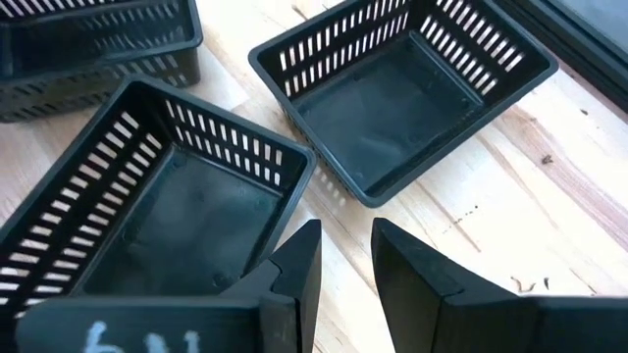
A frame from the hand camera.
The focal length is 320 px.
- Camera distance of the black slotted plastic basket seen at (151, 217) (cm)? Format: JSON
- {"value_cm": 20.8}
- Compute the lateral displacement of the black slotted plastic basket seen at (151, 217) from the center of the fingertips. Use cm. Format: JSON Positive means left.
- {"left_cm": 12.0}
